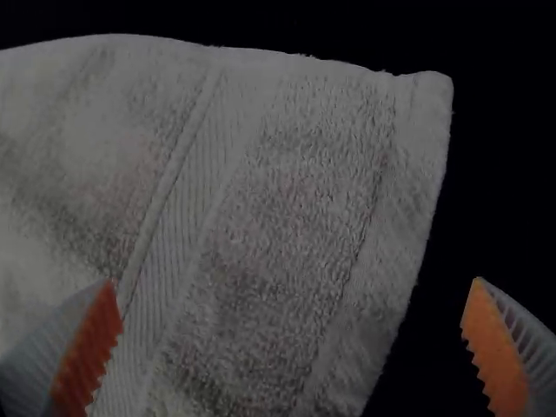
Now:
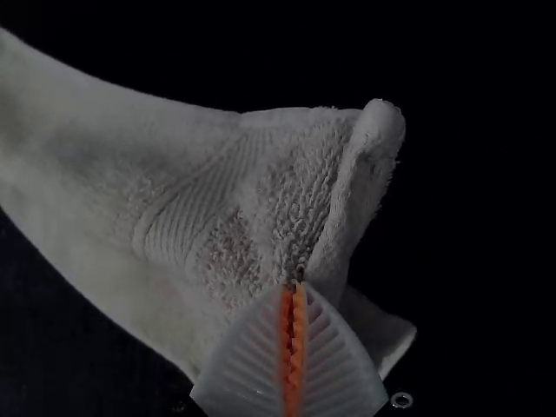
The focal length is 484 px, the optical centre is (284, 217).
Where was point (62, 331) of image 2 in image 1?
out of view
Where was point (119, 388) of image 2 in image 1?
out of view
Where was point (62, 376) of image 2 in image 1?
out of view
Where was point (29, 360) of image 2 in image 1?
out of view
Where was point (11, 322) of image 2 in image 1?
out of view
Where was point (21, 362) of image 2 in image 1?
out of view
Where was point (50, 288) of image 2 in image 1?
out of view
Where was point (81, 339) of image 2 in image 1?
out of view
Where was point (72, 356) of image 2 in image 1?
out of view
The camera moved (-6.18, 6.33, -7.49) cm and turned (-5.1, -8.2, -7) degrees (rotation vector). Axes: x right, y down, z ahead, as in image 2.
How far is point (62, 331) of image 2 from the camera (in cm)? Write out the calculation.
Match in image 1: out of view, so can't triangulate
Depth: about 28.3 cm
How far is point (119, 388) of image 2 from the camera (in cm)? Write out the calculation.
Match in image 1: out of view, so can't triangulate
Depth: about 25.4 cm
